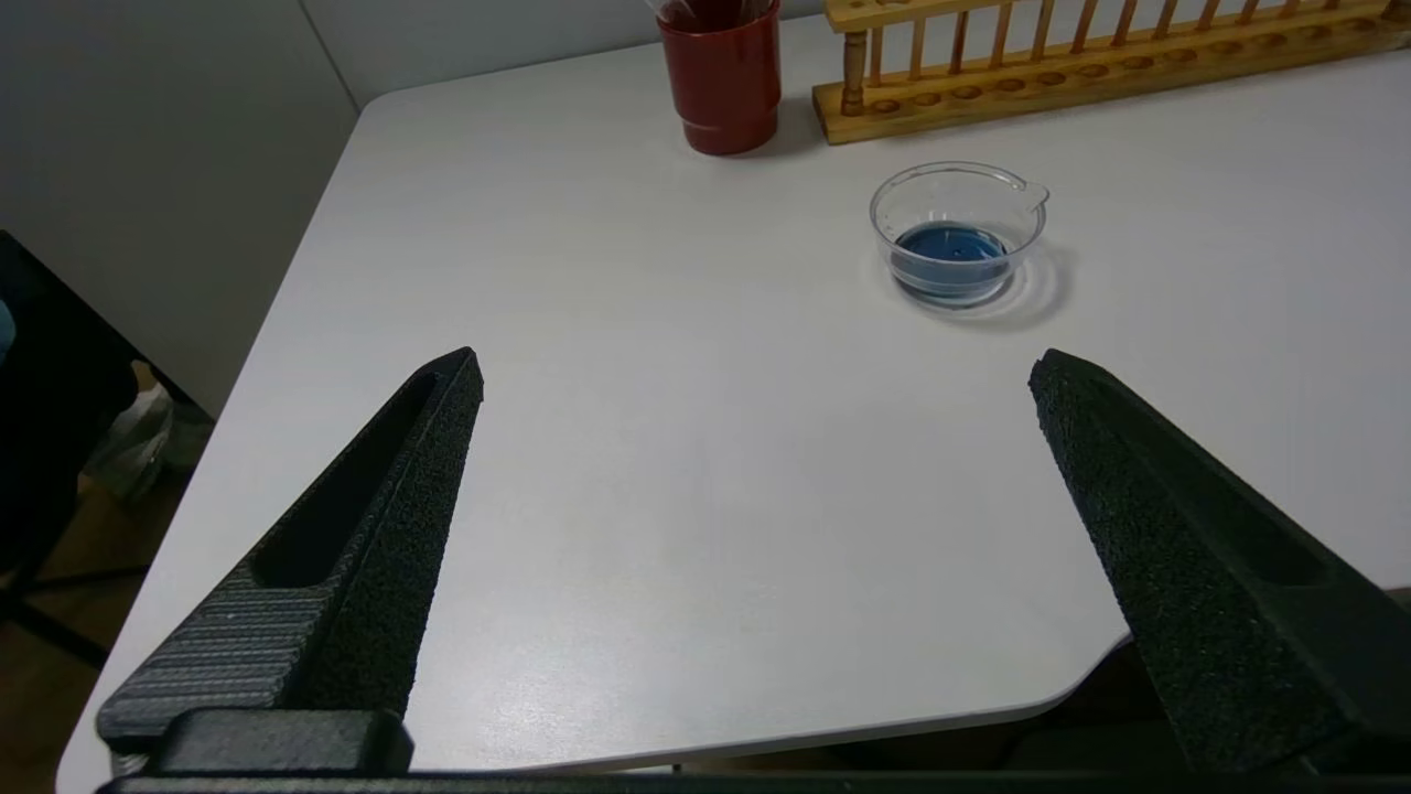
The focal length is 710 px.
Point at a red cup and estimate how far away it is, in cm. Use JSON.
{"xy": [723, 78], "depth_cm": 46.6}
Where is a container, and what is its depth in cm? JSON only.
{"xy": [957, 234], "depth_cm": 40.9}
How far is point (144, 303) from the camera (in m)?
0.852
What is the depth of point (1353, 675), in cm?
6.3
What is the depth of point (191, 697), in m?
0.064
